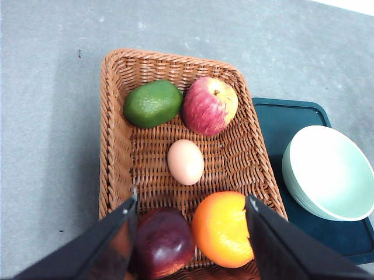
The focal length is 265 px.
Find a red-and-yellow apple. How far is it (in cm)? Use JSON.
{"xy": [210, 105], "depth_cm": 32.4}
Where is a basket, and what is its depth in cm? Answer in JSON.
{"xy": [117, 146], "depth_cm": 29.4}
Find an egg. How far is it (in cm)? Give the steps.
Location: (185, 163)
Edges: (186, 139), (186, 185)
Size in the image = 185 - 139 = 46 px
True size: about 5.6 cm
Depth = focal length * true size / size in the image = 265 * 5.6 / 46 = 32.3 cm
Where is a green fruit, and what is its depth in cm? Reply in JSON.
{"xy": [153, 103], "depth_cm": 31.8}
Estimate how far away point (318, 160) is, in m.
0.42
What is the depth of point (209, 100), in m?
0.33
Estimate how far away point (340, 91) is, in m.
0.55
